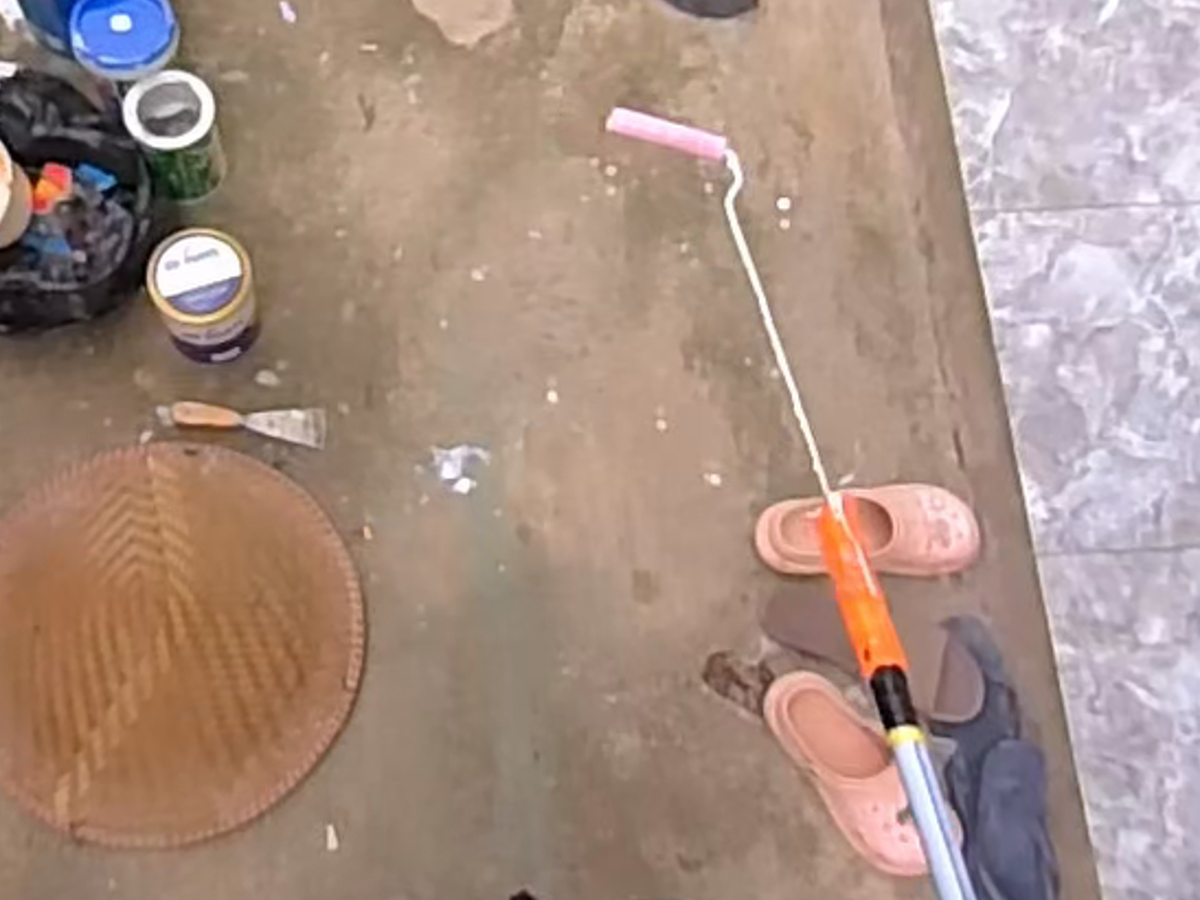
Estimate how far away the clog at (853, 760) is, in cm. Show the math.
Opposite edges: (785, 673), (924, 875)
True size parallel to the image plane ≈ 25.8 cm
Apparent size = √((924 − 785)² + (875 − 673)²) = 245 px
Focal length ≈ 1300 px
Distance from the camera = focal length × true size / apparent size = 1300 × 25.8 / 245 = 136.9 cm
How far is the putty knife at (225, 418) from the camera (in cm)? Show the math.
Opposite edges: (159, 419), (324, 429)
True size parallel to the image plane ≈ 19.0 cm
Apparent size = √((324 − 159)² + (429 − 419)²) = 165 px
Distance from the camera = focal length × true size / apparent size = 1300 × 19.0 / 165 = 149.7 cm
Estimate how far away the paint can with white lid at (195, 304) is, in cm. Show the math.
Opposite edges: (202, 227), (202, 363)
True size parallel to the image plane ≈ 15.3 cm
Apparent size = 363 − 227 = 136 px
Distance from the camera = focal length × true size / apparent size = 1300 × 15.3 / 136 = 146.2 cm
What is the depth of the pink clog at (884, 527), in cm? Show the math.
Opposite edges: (753, 530), (982, 530)
True size parallel to the image plane ≈ 25.4 cm
Apparent size = 982 − 753 = 229 px
Distance from the camera = focal length × true size / apparent size = 1300 × 25.4 / 229 = 144.2 cm
